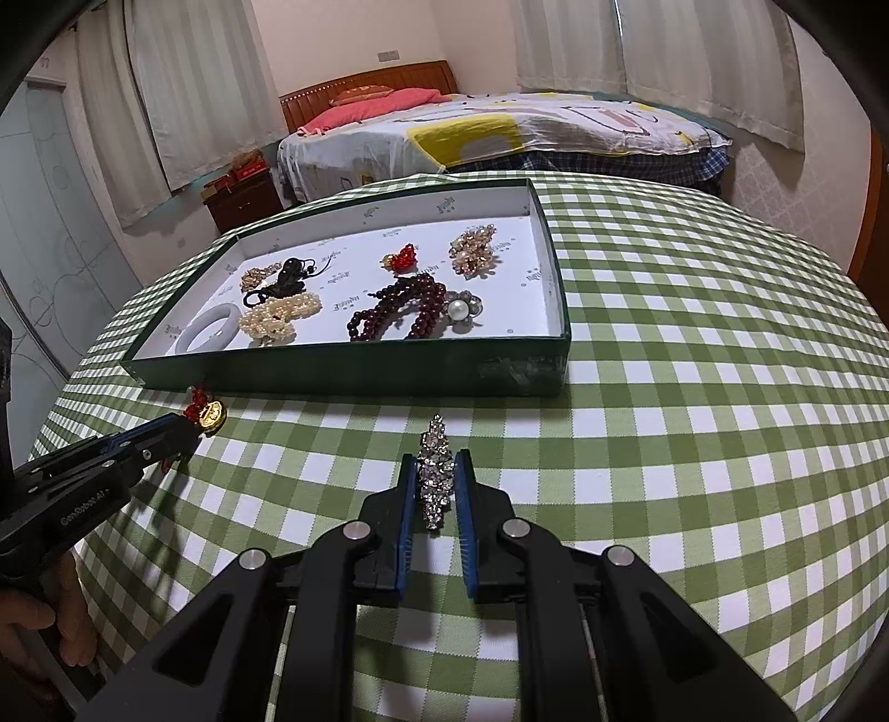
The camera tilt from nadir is 45 deg.
